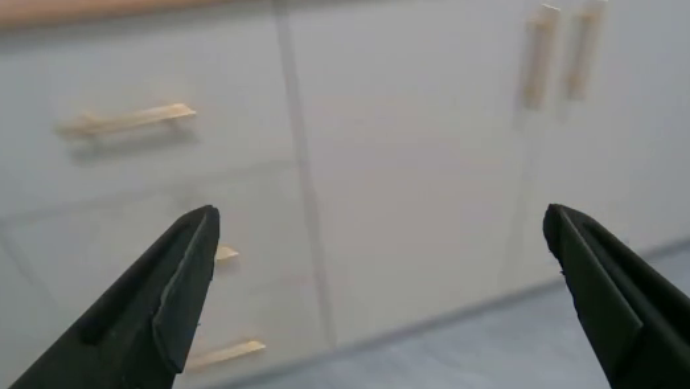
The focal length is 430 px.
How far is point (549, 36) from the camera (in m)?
0.650
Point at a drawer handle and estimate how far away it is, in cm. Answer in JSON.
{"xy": [94, 126], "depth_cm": 52.0}
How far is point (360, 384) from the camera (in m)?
0.951
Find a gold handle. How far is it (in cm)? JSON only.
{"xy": [543, 24], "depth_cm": 63.9}
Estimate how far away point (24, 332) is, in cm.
65.7
